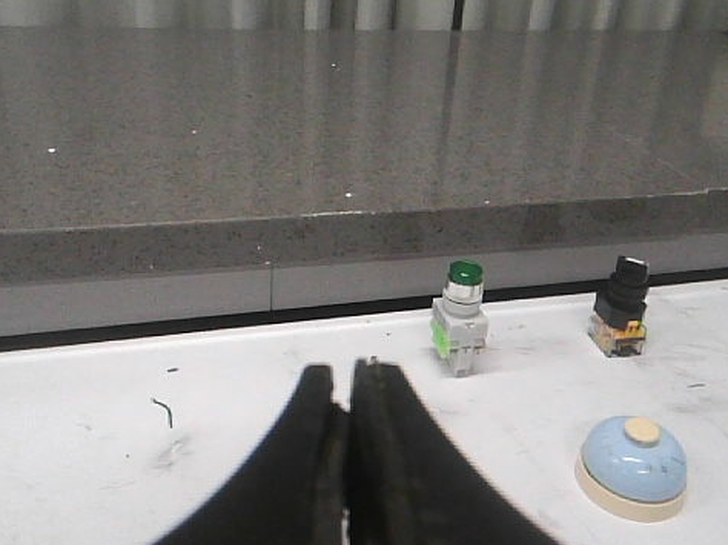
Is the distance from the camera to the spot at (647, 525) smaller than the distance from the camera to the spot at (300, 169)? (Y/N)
Y
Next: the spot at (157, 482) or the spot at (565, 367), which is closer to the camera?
The spot at (157, 482)
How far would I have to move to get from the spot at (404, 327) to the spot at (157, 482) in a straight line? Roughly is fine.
23 centimetres
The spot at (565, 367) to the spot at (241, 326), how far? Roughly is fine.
25 centimetres
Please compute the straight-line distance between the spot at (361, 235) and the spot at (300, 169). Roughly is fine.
10 centimetres
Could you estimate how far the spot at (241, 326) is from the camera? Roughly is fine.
60 centimetres
